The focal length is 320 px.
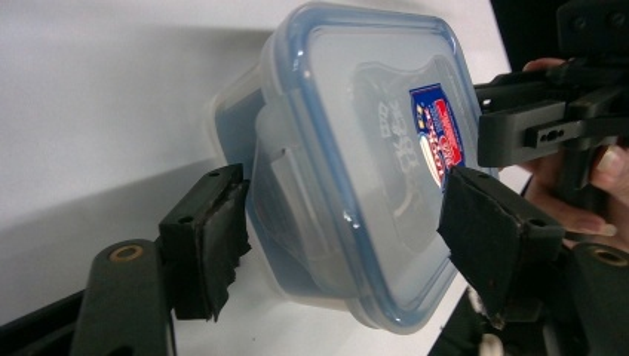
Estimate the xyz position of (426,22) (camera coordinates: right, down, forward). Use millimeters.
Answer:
(44, -61, 125)

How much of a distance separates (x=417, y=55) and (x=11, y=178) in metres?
0.118

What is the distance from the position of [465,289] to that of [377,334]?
109 millimetres

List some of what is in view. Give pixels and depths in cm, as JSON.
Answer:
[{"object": "label", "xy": [438, 140], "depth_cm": 11.6}, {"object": "blue-rimmed lid", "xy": [371, 140], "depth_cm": 8.0}]

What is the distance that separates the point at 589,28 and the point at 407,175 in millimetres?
183

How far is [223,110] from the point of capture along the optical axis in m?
0.101

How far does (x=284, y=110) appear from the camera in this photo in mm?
68

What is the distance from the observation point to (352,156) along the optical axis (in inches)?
2.88

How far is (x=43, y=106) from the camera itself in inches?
3.07

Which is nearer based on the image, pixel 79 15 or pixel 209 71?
pixel 79 15

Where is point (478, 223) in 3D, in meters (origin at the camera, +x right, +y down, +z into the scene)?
(0.037, 0.010, 0.072)

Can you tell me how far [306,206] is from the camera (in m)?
0.073

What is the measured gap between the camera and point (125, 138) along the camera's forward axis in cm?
9.0

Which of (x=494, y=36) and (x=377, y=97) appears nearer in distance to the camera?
(x=377, y=97)

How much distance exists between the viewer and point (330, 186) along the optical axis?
2.73 inches

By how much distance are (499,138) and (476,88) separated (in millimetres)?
82

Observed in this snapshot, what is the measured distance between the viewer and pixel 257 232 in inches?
3.87

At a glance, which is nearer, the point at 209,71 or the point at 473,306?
the point at 209,71
